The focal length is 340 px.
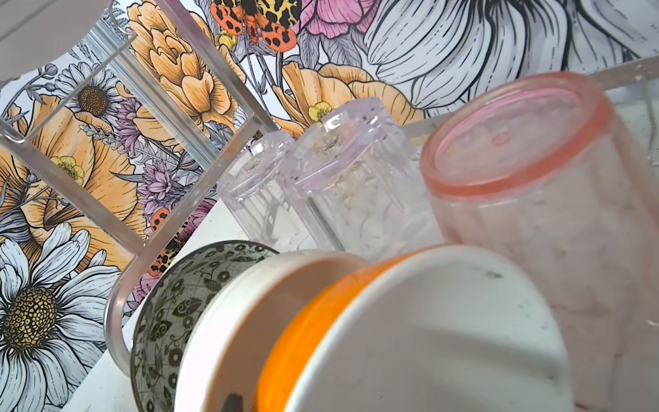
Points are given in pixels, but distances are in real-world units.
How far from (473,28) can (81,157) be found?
0.650 metres

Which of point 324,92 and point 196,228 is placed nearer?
point 324,92

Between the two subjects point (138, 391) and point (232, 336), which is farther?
point (138, 391)

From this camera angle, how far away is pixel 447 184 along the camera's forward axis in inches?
5.26

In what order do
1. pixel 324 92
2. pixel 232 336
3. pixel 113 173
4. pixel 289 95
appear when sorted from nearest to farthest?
1. pixel 232 336
2. pixel 324 92
3. pixel 289 95
4. pixel 113 173

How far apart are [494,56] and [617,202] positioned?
274mm

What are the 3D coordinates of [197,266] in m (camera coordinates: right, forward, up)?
(-0.078, 0.187, -0.033)

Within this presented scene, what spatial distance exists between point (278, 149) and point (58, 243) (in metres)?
0.571

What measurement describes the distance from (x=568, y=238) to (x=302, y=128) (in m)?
0.474

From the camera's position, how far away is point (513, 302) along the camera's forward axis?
0.120 metres

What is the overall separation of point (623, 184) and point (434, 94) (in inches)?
12.32

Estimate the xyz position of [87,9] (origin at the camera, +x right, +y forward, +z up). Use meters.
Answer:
(-0.128, 0.163, 0.098)

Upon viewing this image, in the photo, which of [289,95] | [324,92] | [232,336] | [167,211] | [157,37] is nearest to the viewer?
[232,336]

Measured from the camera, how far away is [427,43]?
1.215ft

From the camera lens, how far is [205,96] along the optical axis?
626mm

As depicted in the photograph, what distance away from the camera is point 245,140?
0.298m

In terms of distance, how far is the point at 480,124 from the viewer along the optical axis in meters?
0.140

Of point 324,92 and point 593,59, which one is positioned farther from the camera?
point 324,92

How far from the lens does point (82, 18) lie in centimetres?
16.2

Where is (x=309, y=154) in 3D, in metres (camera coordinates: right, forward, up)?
(-0.013, 0.190, 0.026)

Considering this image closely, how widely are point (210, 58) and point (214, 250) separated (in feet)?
0.511

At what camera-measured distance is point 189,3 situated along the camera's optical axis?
1.539ft

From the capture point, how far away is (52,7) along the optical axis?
14.3 centimetres
